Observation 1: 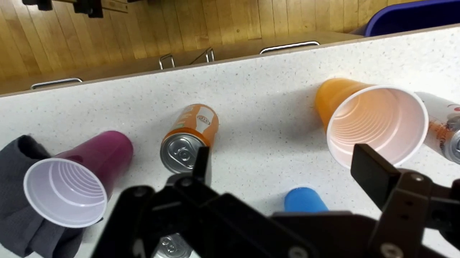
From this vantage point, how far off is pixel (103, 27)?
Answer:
approx. 130.1 cm
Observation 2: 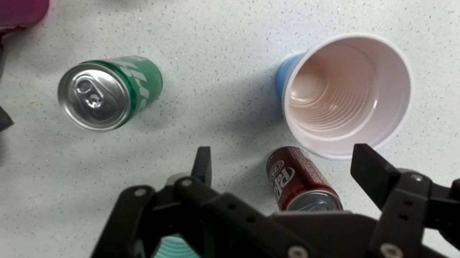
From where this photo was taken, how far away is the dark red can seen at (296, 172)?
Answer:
approx. 26.5 cm
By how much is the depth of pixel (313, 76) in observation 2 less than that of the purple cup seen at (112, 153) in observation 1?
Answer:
5.7 cm
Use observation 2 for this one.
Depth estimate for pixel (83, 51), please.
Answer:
approx. 29.3 cm
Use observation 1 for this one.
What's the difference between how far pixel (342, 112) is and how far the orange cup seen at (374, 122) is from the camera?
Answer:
approx. 5.4 cm
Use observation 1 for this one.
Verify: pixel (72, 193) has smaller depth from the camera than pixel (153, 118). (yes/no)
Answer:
yes
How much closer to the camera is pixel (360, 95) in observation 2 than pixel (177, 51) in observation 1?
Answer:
109.0 cm
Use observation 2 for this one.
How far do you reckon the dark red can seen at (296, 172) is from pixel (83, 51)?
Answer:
approx. 26.6 cm
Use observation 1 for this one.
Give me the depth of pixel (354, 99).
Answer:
approx. 36.4 cm
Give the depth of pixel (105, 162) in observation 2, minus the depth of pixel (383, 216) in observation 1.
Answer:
25.0 cm
